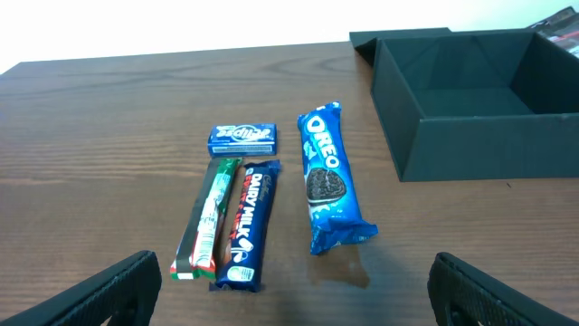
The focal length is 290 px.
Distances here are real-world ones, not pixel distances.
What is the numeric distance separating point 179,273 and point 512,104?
451mm

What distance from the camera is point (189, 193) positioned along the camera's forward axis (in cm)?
30.9

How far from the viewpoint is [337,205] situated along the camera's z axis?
0.24 metres

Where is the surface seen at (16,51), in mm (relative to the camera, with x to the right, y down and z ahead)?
(-559, -228, 591)

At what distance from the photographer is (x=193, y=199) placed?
30.3 cm

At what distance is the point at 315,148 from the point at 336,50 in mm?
330

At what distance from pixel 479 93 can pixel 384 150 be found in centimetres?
19.6

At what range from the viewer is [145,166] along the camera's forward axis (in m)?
0.34

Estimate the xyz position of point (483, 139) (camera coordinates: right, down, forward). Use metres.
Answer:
(0.173, -0.022, 0.263)

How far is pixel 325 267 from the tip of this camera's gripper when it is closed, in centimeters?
15.9

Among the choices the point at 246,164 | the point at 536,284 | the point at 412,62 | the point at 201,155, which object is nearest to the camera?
the point at 536,284

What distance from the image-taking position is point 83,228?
11.17 inches

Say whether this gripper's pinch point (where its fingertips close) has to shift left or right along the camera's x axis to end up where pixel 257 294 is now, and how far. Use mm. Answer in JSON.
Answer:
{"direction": "left", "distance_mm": 26}

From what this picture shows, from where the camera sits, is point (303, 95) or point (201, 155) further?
point (303, 95)

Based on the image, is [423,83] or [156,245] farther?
[423,83]

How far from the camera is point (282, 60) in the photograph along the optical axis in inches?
20.76

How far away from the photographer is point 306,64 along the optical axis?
51.0 cm

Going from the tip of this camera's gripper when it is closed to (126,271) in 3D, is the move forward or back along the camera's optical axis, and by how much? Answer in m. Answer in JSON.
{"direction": "back", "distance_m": 0.017}

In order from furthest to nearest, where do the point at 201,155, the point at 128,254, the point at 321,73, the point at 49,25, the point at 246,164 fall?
the point at 49,25
the point at 321,73
the point at 201,155
the point at 246,164
the point at 128,254

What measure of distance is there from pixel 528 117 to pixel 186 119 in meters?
0.38

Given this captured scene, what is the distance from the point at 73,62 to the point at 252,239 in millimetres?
586

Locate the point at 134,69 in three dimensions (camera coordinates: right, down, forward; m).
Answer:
(-0.291, -0.174, 0.538)

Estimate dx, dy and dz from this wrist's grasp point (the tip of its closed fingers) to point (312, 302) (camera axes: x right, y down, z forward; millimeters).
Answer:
(16, 72, 127)

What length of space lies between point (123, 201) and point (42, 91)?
1.172 feet

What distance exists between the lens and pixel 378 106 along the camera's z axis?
1.284 feet

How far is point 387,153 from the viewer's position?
1.103 ft

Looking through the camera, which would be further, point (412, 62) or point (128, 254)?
point (412, 62)
